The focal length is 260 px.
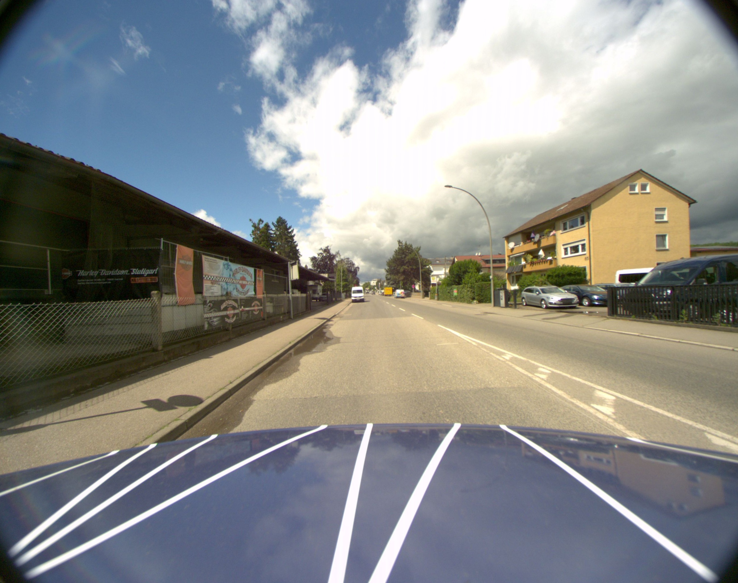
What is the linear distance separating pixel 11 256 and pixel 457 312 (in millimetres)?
19548

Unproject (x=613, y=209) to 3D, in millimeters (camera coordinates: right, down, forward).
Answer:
(23520, -8232, 25067)

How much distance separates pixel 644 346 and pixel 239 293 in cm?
1392

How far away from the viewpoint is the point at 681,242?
25.3 meters

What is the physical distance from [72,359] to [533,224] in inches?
1619

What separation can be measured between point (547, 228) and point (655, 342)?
3070 centimetres

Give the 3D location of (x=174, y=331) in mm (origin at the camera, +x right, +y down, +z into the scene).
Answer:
(-5656, 1083, 7489)

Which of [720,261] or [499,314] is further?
[499,314]

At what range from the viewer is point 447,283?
32.3 m

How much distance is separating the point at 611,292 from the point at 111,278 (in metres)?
17.4

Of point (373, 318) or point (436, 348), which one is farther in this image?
point (373, 318)

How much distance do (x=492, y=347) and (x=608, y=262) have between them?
88.5 ft

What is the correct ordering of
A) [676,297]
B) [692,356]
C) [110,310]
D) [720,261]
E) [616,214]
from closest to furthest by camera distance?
[692,356], [110,310], [676,297], [720,261], [616,214]

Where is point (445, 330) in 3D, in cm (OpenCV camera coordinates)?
(298, 144, 1031)

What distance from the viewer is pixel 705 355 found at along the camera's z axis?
20.1 ft

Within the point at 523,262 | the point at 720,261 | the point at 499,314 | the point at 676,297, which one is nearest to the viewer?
the point at 676,297

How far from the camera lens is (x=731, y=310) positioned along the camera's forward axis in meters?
7.54

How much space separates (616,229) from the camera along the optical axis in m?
25.1

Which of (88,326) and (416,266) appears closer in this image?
(88,326)

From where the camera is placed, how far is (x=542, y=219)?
3282 cm

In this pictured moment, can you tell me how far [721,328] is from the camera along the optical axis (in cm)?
765

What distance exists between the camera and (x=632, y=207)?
25146mm

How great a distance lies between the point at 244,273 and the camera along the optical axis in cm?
1175
